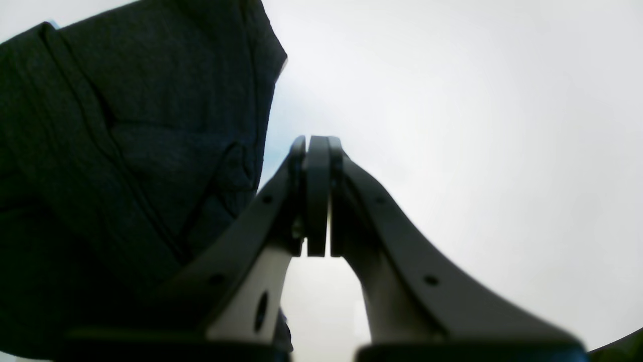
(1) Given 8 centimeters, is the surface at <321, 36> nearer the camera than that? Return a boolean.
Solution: false
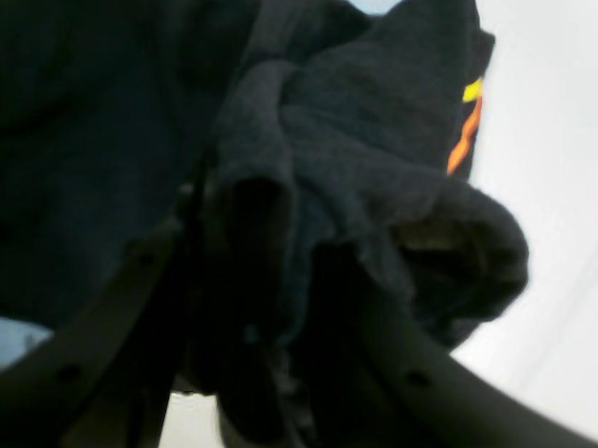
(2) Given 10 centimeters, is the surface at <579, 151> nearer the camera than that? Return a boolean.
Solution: false
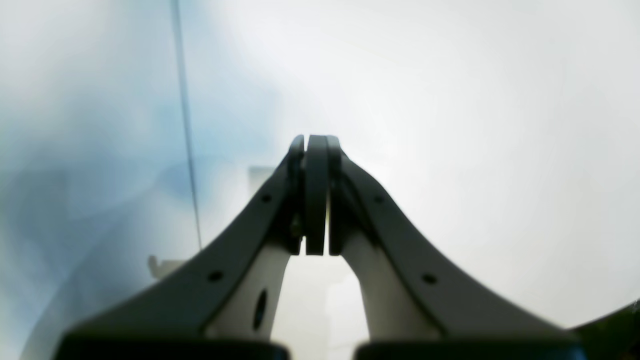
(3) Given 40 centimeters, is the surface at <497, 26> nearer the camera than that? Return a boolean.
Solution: true
